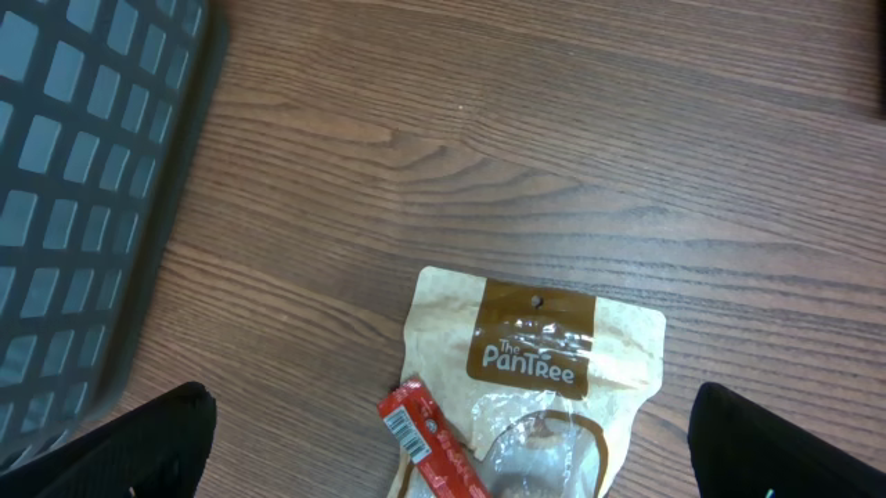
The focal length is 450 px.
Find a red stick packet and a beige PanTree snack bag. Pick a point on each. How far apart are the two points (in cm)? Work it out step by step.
Red stick packet: pixel (410, 412), depth: about 27.8 cm
Beige PanTree snack bag: pixel (533, 358), depth: about 27.5 cm
Gap in the image plane: about 8.3 cm
Depth gap = 27.8 - 27.5 = 0.3 cm
Straight-line distance = sqrt(gap in the image plane^2 + depth gap^2) = sqrt(8.3^2 + 0.3^2) = 8.3 cm
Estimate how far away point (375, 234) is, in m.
0.309
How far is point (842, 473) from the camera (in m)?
0.060
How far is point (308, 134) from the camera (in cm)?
32.4
